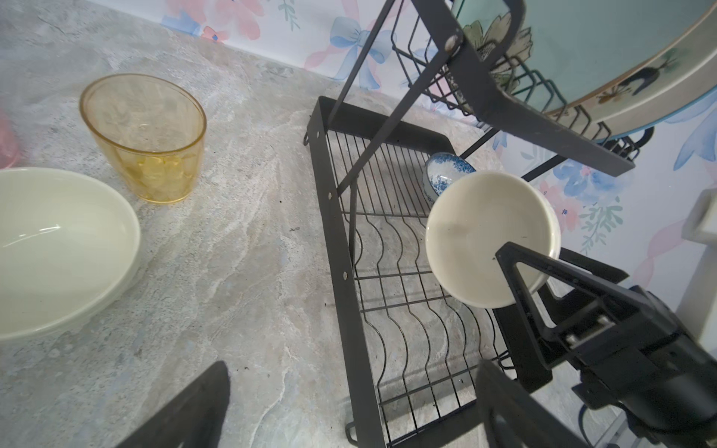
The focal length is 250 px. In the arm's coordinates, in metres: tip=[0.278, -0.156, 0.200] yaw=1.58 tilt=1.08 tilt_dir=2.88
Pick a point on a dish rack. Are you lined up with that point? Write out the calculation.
Dish rack: at (338, 240)
Where the gripper would land, going straight down: (262, 388)
Gap right in the image ≈ 0.050 m
Gap up in the image ≈ 0.133 m
Image right, in the arm's axes = (cos(yaw), sin(yaw)) = (cos(1.58), sin(1.58)) = (-0.009, 1.000)
Image up, in the arm's axes = (-sin(yaw), cos(yaw)) = (-1.000, -0.009)
Move = gap right × image right + gap up × image up = 0.050 × (-0.009, 1.000) + 0.133 × (-1.000, -0.009) = (-0.133, 0.049) m
Target = tip + move = (0.278, -0.156) + (-0.133, 0.049) = (0.145, -0.107) m
Distance to move = √((-0.133)² + 0.049²) = 0.142 m
Lined up (within 0.02 m)? 0.142 ≥ 0.02, so no
